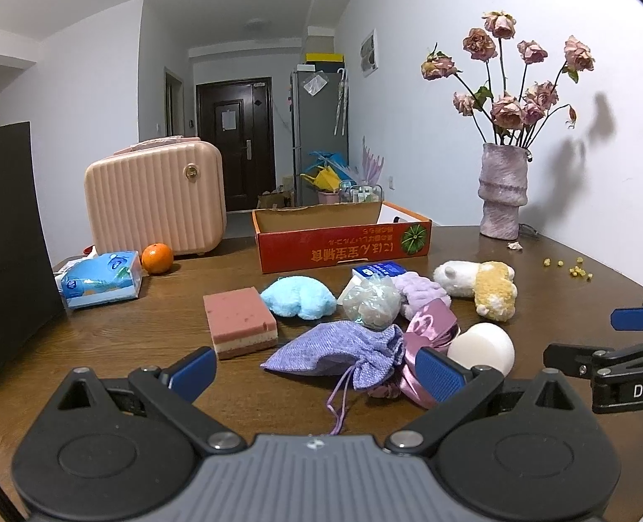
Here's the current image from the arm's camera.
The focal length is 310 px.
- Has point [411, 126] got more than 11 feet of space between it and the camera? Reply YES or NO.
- NO
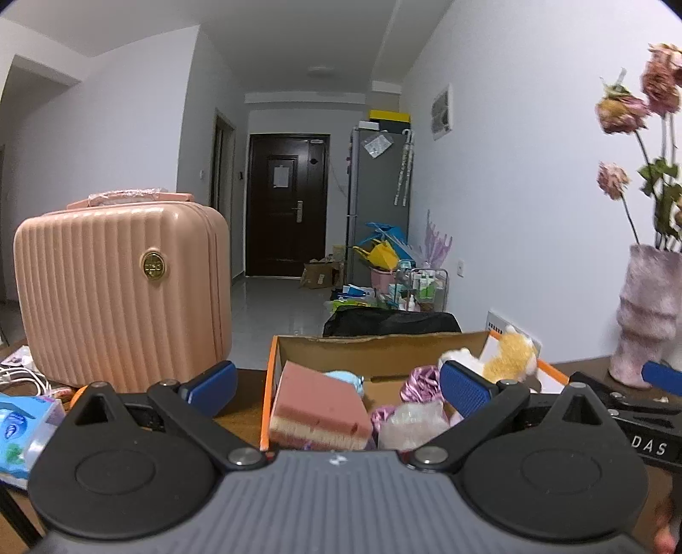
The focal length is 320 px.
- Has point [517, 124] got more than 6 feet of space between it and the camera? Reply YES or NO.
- NO
